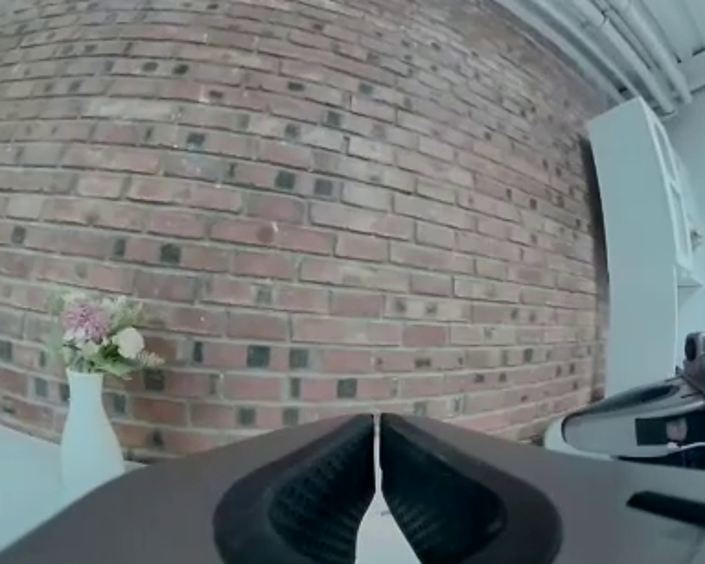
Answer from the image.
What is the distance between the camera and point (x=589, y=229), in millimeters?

around 900 millimeters

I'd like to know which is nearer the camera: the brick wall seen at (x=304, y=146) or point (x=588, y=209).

the brick wall seen at (x=304, y=146)

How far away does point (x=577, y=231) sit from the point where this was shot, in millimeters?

around 866 millimeters

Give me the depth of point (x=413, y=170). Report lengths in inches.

around 26.2 inches

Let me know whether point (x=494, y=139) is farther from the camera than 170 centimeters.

nope

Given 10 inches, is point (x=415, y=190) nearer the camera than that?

nope

